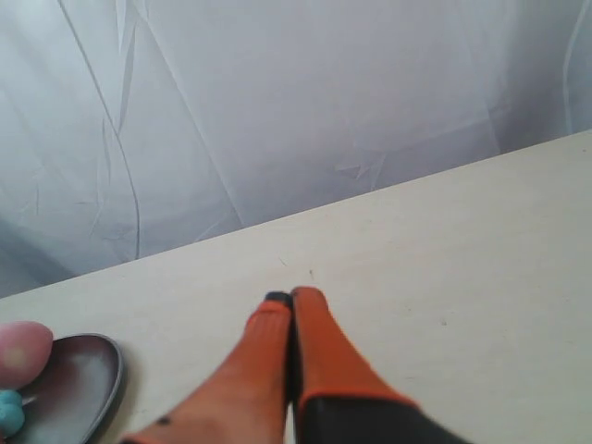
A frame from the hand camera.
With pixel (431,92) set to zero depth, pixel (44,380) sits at -191 mm.
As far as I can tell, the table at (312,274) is 541 mm from the camera.
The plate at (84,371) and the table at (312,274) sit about 277 mm from each other.
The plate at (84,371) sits 515 mm from the camera.
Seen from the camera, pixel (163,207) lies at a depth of 882 mm.
